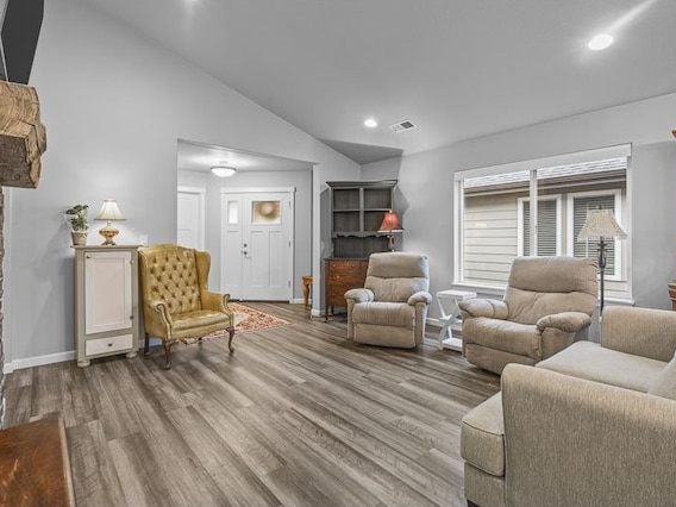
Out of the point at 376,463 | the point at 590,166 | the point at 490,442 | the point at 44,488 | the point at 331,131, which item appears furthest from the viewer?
the point at 331,131

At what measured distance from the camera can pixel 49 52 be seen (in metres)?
3.16

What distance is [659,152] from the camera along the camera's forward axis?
315 centimetres

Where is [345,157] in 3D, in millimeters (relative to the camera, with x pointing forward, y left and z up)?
(5607, -114, 1517)

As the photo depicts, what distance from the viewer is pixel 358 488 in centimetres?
162

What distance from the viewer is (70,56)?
328cm

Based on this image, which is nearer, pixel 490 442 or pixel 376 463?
pixel 490 442

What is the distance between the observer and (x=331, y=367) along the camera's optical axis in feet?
10.5

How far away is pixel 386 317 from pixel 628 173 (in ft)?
8.56

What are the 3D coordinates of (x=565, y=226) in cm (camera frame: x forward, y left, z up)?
(388, -244, 29)

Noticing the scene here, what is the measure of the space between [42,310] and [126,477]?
2.39m

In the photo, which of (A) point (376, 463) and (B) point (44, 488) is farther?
(A) point (376, 463)

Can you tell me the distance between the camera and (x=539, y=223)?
4053 mm

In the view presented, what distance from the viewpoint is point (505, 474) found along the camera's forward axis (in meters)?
1.35

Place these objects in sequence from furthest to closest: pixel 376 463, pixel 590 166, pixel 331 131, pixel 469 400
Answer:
pixel 331 131
pixel 590 166
pixel 469 400
pixel 376 463

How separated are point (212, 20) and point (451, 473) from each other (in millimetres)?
4077

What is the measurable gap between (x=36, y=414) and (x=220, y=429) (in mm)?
1294

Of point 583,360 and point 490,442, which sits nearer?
point 490,442

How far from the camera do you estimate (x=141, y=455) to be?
1.84 metres

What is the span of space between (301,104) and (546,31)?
2.67 metres

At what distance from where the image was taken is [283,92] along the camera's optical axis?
4.25 metres

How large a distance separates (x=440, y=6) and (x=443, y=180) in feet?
7.62

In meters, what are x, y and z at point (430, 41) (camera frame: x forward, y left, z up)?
(3.00, -0.77, 1.79)
